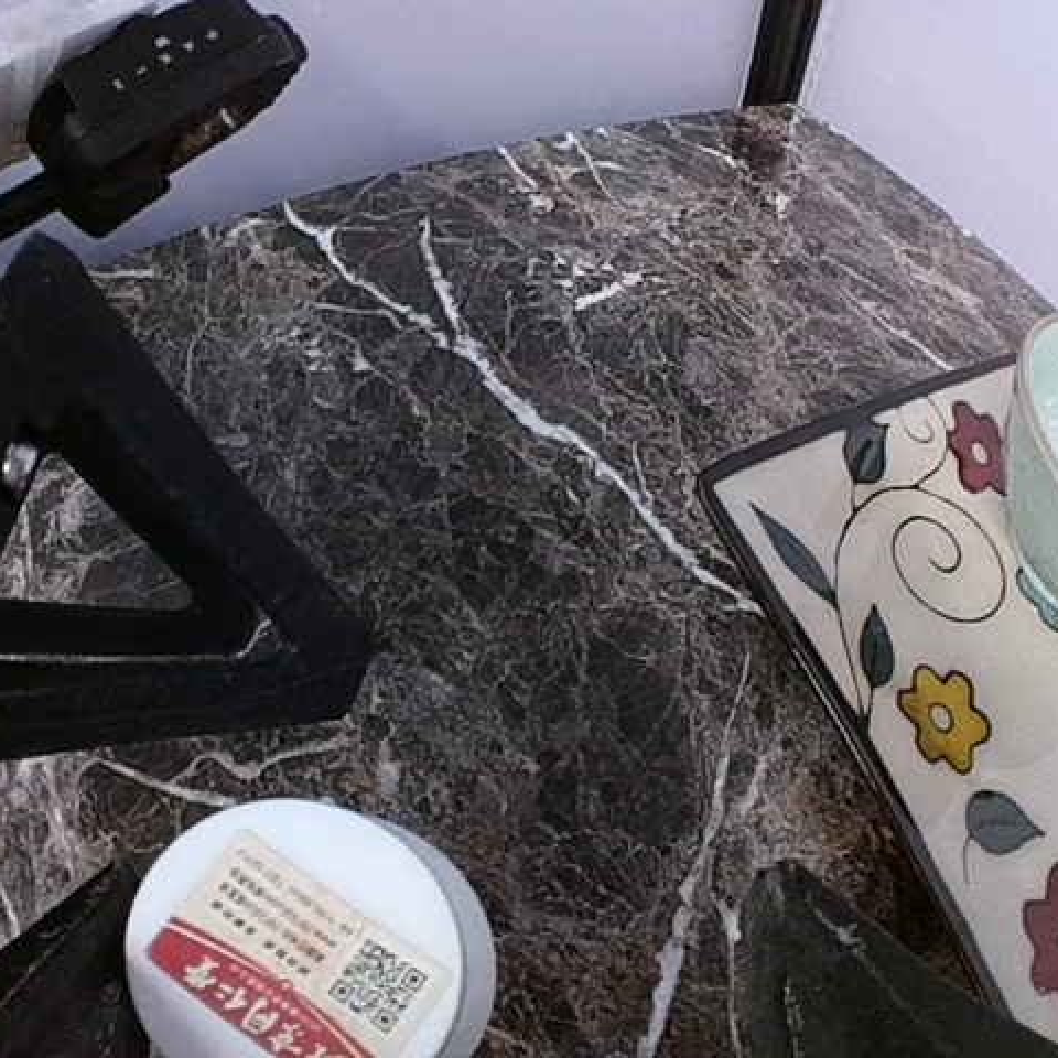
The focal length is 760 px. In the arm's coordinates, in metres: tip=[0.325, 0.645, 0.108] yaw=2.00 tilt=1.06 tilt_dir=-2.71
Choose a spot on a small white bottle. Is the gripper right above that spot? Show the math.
Small white bottle: at (300, 926)
Going straight down, the gripper lands at: (451, 914)
Offset right in the image ≈ -0.016 m
Offset up in the image ≈ -0.004 m
Image right, in the arm's axes = (cos(yaw), sin(yaw)) = (cos(2.00), sin(2.00)) = (-0.416, 0.909)
Image up, in the arm's axes = (-sin(yaw), cos(yaw)) = (-0.909, -0.416)
Move = offset right * image right + offset up * image up = -0.016 * (-0.416, 0.909) + (-0.004) * (-0.909, -0.416) = (0.010, -0.013) m
New position = tip + move = (0.325, 0.645) + (0.010, -0.013) = (0.335, 0.632) m
Distance to move = sqrt(0.010^2 + (-0.013)^2) = 0.016 m
Lined up (within 0.02 m)? 0.016 < 0.02, so yes
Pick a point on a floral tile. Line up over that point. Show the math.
Floral tile: at (1010, 726)
Going straight down, the gripper lands at: (451, 914)
Offset right in the image ≈ 0.169 m
Offset up in the image ≈ 0.045 m
Image right, in the arm's axes = (cos(yaw), sin(yaw)) = (cos(2.00), sin(2.00)) = (-0.416, 0.909)
Image up, in the arm's axes = (-sin(yaw), cos(yaw)) = (-0.909, -0.416)
Move = offset right * image right + offset up * image up = 0.169 * (-0.416, 0.909) + 0.045 * (-0.909, -0.416) = (-0.111, 0.135) m
New position = tip + move = (0.325, 0.645) + (-0.111, 0.135) = (0.214, 0.780) m
Distance to move = sqrt((-0.111)^2 + 0.135^2) = 0.175 m
Lined up before moving (within 0.02 m)? 0.175 >= 0.02, so no
